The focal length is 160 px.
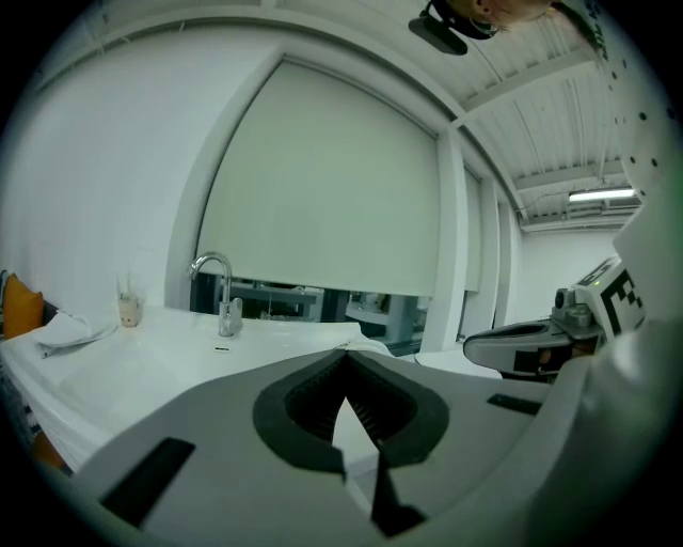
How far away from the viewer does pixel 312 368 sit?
79mm

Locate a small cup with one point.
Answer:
[128, 311]

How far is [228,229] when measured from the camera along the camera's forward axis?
541mm

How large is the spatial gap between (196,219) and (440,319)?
1341mm

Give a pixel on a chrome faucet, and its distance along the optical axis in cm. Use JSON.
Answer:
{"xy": [225, 316], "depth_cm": 36.9}

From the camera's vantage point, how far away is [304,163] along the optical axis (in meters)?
0.637

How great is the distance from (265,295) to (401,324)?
1017 millimetres

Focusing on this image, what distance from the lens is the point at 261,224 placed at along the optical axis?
0.591m

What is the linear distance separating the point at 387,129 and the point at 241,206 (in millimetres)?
983

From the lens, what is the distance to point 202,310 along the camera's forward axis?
60.3cm

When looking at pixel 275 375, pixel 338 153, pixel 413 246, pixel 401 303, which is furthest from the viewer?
pixel 401 303

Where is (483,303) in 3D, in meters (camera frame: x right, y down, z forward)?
(1.374, 0.308, 1.227)

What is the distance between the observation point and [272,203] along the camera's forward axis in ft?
1.970

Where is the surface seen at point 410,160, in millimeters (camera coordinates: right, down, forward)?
(456, -729, 883)

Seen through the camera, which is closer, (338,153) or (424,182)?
(338,153)

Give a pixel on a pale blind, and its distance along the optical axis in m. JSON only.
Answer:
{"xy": [319, 181], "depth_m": 0.669}

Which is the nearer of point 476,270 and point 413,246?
point 413,246

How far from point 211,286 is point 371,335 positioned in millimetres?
1190

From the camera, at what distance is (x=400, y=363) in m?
0.081

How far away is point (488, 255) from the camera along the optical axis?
124.4 cm
